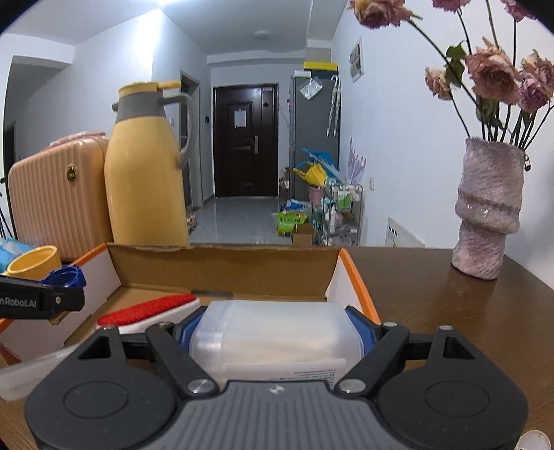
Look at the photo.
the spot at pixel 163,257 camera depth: 0.308 m.
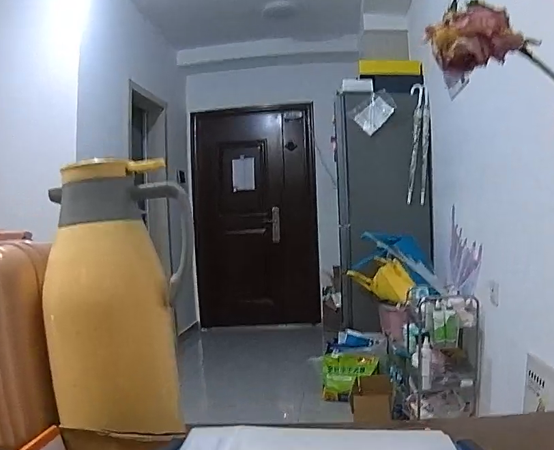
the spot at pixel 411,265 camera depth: 2.477 m.
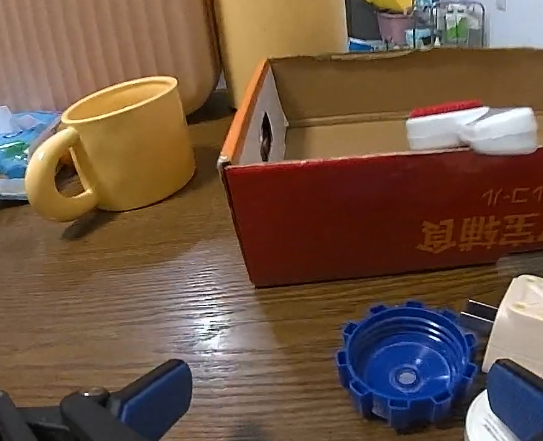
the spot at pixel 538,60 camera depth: 0.361 m.
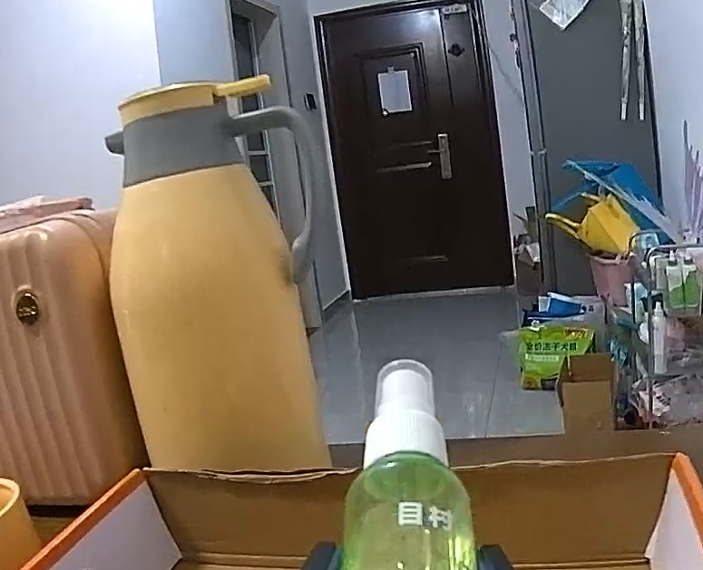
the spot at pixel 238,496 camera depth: 0.386 m.
